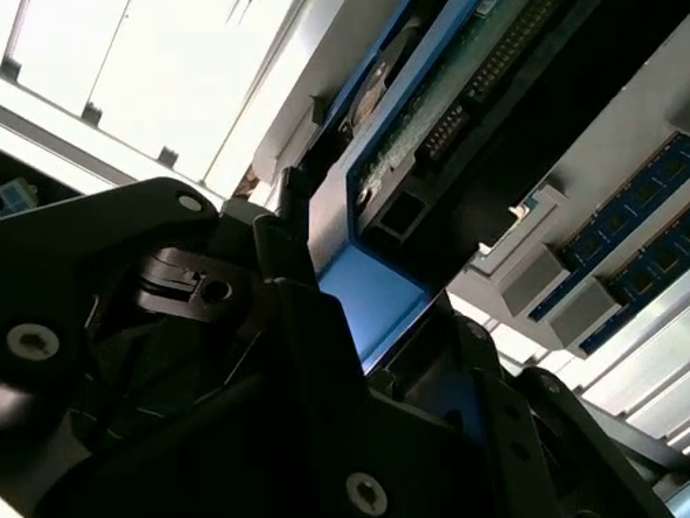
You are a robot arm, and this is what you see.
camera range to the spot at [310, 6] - 22.9cm.
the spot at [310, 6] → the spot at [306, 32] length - 1.0cm.
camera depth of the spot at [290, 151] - 23.9cm.
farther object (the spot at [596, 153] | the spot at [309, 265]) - The spot at [596, 153].
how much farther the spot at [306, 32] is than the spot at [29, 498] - 17.7cm.
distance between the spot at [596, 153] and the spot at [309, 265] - 19.7cm.
